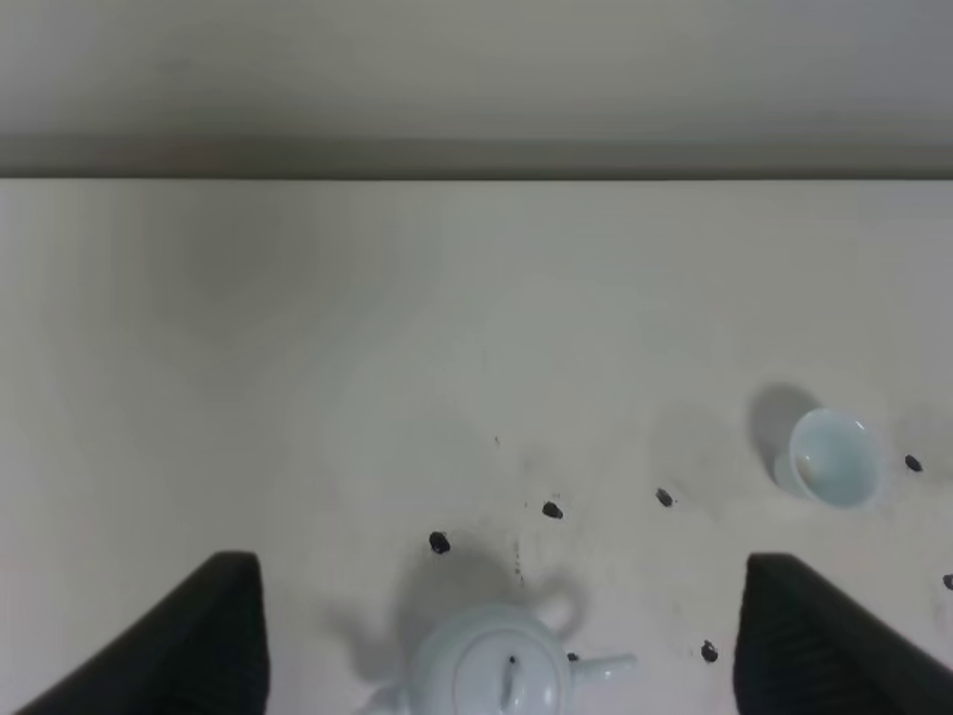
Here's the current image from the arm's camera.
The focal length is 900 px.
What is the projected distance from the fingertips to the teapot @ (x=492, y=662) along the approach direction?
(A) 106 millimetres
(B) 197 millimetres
B
